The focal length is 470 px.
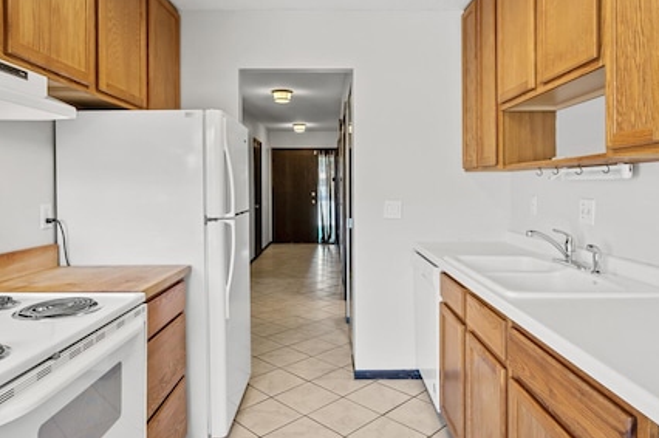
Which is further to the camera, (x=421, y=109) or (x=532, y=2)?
(x=421, y=109)

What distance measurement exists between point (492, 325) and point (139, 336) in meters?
1.20

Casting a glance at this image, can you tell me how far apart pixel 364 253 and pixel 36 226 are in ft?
6.21

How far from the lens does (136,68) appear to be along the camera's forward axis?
2.27 meters

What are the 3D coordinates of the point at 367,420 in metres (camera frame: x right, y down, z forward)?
(0.19, 1.07, 2.59)

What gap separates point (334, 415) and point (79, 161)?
1866mm

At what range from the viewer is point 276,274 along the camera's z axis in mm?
6652

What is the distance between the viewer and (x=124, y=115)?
81.7 inches

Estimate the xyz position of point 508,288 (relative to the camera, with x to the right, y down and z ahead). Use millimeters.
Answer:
(648, 252, 1815)

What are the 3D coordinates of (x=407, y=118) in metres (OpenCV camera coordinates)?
(0.49, -0.65, 3.07)

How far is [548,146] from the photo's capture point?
257 cm

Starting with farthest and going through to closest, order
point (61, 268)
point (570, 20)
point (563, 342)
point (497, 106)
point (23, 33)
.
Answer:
point (497, 106) > point (61, 268) > point (570, 20) > point (23, 33) > point (563, 342)

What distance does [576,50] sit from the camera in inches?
67.4

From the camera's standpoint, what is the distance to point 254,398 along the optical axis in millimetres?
2772

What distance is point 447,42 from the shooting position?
3060 mm

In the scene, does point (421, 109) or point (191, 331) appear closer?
point (191, 331)

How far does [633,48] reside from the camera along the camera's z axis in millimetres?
1411

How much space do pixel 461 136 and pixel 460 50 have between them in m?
0.55

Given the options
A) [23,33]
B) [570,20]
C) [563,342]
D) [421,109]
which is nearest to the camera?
[563,342]

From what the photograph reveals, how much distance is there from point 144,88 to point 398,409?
2232 millimetres

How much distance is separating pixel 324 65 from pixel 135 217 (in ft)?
5.18

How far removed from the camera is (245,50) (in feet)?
9.67

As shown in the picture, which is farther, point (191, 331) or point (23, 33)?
point (191, 331)
